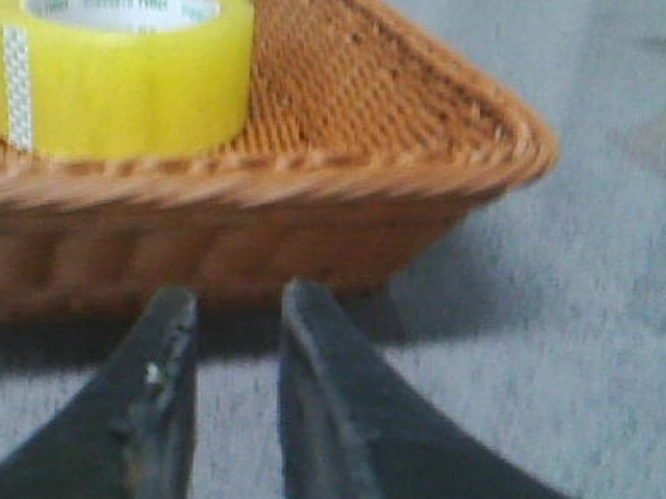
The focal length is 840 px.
the yellow tape roll left/right of gripper: left
fingertips to the yellow tape roll along approach axis: 0.195 m
